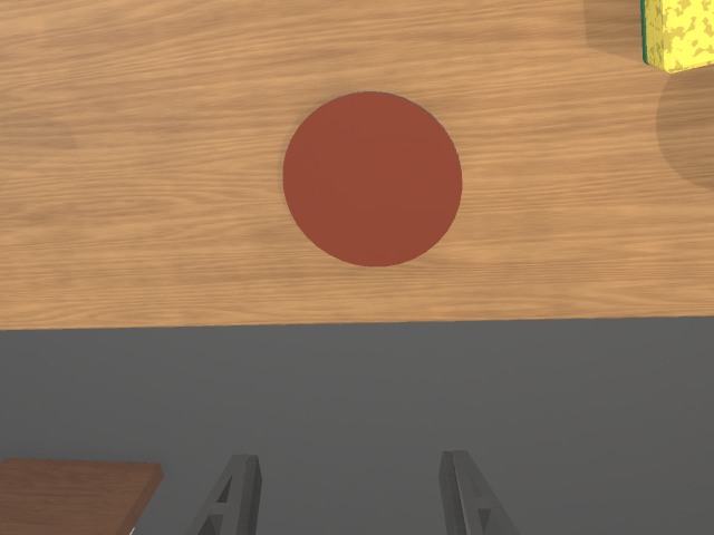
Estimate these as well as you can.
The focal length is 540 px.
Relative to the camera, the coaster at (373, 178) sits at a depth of 30.1 cm.
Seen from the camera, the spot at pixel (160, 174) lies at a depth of 32.5 cm.
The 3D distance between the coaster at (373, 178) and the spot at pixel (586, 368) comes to 112.3 cm.
